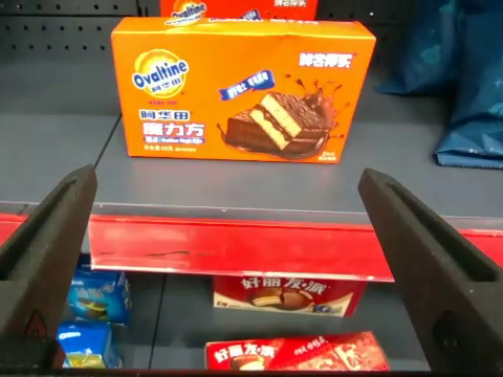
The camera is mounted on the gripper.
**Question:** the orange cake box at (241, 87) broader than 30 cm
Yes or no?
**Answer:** No.

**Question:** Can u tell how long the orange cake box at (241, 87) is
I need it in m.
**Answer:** 0.208 m.

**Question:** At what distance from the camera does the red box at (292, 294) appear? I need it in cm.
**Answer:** 66.6 cm.

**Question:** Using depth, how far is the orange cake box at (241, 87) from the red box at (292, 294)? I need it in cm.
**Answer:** 49.4 cm.

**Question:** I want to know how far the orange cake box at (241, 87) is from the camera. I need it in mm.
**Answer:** 296 mm.

